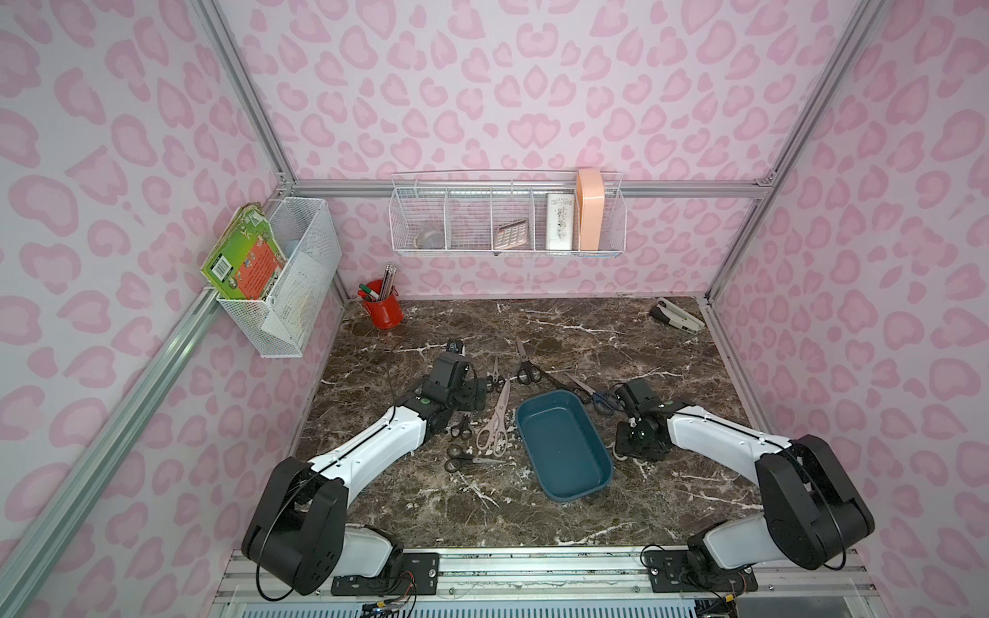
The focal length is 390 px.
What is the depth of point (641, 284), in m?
1.25
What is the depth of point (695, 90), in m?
0.83
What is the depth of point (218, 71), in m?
0.75
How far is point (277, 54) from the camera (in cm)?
76.9
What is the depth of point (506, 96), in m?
0.84
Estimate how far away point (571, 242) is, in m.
0.96
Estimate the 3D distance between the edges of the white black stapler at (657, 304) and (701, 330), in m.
0.14
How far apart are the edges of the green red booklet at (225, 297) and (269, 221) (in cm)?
18.3
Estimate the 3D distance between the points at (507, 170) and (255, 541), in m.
0.87
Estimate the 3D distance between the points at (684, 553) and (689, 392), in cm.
39.7
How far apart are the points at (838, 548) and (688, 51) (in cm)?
87.6
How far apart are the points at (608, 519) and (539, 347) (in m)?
0.47
